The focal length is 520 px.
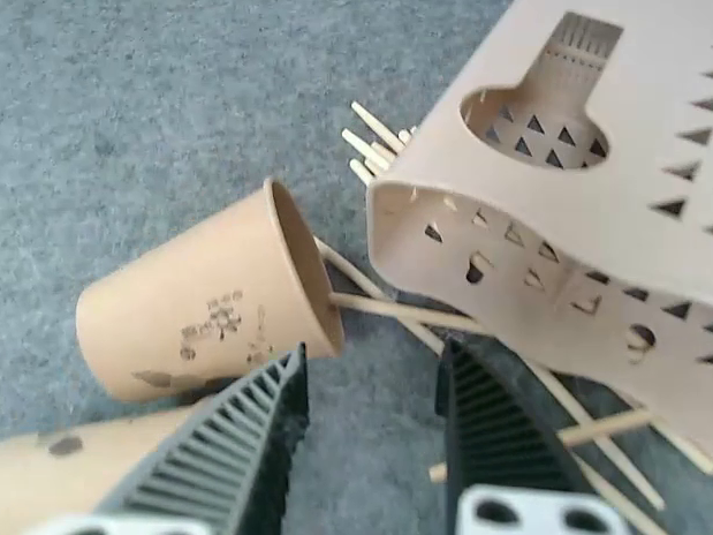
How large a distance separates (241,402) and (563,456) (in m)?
0.060

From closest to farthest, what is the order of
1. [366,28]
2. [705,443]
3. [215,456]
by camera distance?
1. [215,456]
2. [705,443]
3. [366,28]

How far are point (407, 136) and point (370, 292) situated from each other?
0.082 metres

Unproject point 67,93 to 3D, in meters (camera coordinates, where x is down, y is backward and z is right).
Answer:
(-0.094, -0.283, -0.156)

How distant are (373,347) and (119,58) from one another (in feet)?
0.705

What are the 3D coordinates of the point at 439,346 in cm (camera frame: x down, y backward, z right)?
(3.3, -21.5, 3.4)

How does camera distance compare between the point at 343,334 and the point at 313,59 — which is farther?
the point at 313,59

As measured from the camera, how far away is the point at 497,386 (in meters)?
0.107

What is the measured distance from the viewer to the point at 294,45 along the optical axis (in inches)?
11.14

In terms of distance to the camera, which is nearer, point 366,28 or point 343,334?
point 343,334

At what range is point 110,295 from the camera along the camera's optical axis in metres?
0.180

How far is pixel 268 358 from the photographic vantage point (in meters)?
0.177

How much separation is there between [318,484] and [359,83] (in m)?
0.193

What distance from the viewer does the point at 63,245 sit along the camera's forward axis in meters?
0.250

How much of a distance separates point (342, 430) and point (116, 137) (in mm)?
187

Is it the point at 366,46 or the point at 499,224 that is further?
the point at 366,46

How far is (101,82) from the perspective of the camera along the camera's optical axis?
0.931 ft

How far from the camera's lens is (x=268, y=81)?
275 millimetres

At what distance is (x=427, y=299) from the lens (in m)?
0.225

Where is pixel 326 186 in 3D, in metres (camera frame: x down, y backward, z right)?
(-0.039, -0.251, -0.014)

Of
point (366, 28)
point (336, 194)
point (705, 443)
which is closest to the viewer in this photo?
point (705, 443)

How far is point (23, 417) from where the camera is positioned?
223 millimetres

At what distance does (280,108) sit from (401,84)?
63 millimetres
